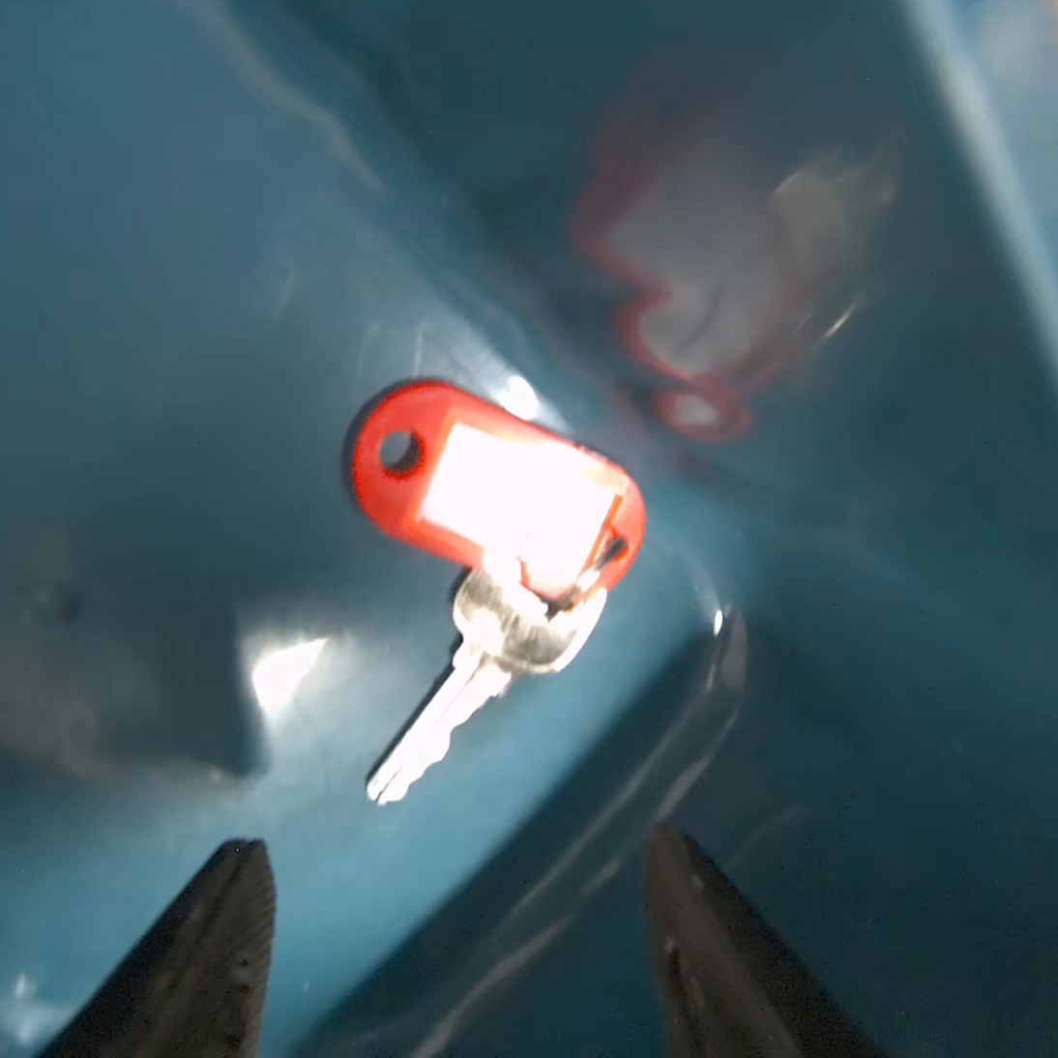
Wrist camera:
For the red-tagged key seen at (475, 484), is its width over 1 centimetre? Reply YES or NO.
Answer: YES
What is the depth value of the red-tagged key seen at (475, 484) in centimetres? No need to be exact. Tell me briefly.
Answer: Approximately 9 centimetres.
